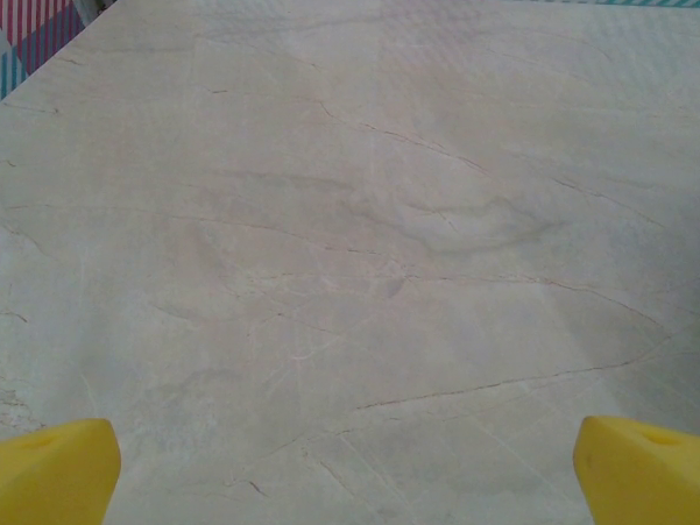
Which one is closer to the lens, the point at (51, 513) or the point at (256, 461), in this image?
The point at (51, 513)
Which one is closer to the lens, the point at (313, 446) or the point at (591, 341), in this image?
The point at (313, 446)
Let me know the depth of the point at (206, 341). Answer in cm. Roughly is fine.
About 17 cm
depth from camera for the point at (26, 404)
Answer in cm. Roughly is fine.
About 16 cm
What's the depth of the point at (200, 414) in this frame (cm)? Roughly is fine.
About 15 cm
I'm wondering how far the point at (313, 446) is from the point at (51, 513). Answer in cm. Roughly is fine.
About 8 cm
